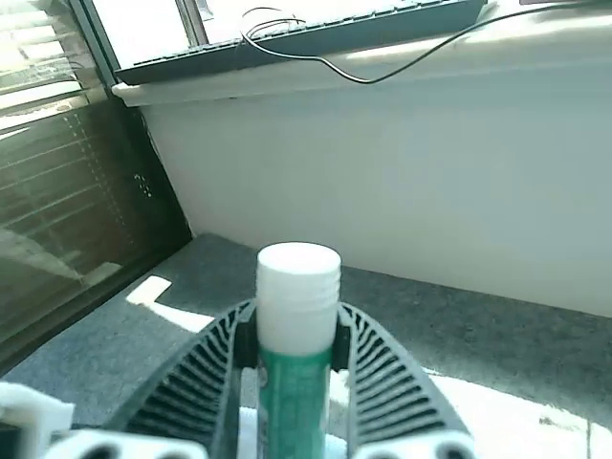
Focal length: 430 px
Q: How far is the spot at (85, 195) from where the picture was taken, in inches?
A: About 24.8 in
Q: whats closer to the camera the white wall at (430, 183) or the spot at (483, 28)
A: The spot at (483, 28)
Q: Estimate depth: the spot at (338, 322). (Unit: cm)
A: About 11.8 cm
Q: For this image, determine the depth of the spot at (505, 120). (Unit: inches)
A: About 14.5 in
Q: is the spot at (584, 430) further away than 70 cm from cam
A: No
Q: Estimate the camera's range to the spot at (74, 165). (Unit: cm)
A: About 61.1 cm
